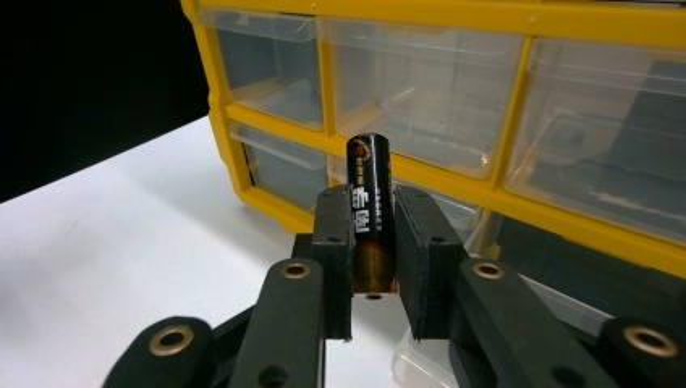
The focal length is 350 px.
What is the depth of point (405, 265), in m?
0.082
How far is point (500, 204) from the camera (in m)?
0.196
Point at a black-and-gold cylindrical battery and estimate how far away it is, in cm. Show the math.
Position in the image: (368, 152)
Edge pixels: (367, 134), (375, 292)
Size in the image = sqrt((375 - 367)^2 + (292 - 134)^2) = 158 px
Actual size: about 4.0 cm
Distance from the camera = focal length * actual size / size in the image = 350 * 4.0 / 158 = 8.9 cm
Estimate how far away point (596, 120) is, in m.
0.154
